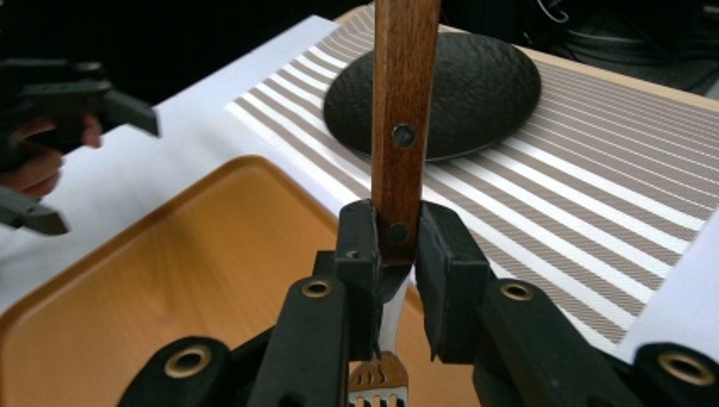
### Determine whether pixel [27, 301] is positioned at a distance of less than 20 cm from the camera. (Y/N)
N

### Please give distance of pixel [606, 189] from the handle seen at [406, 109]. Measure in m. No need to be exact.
They're about 0.26 m apart.

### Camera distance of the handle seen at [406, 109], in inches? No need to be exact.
Depth: 3 in.

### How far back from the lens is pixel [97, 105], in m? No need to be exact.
Around 0.27 m.

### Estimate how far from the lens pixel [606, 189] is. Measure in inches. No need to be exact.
That's 11 in.

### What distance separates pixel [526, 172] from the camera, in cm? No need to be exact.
Approximately 30 cm.

